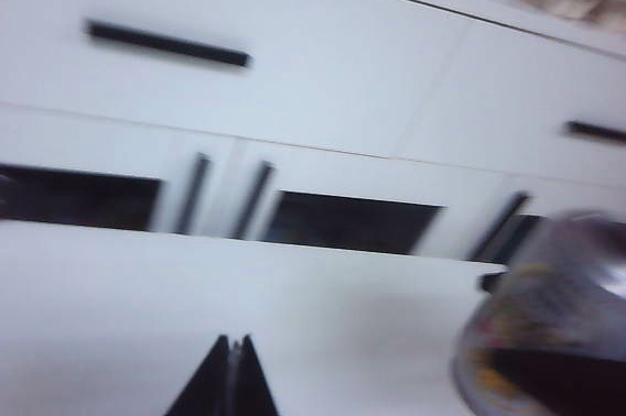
Q: Does the handle at <98, 30> lie on the left-hand or right-hand side of the gripper?
A: Left
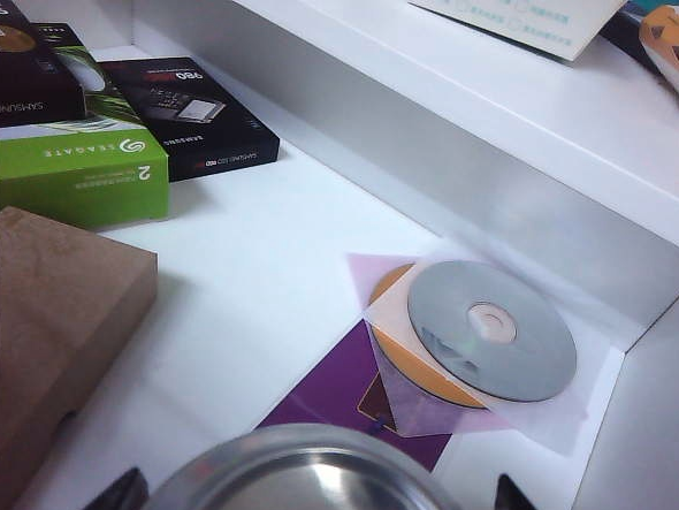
Q: Does the green box at <93, 172> lie on the left-hand or right-hand side of the gripper?
A: Left
